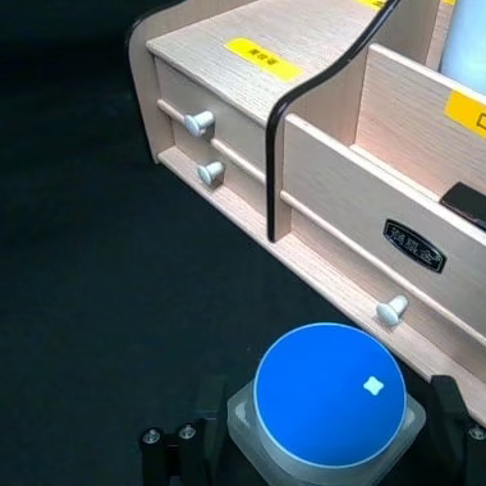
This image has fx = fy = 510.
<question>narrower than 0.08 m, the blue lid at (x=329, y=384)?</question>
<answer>yes</answer>
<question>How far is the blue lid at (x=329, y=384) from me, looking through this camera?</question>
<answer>The depth is 17.8 cm.</answer>
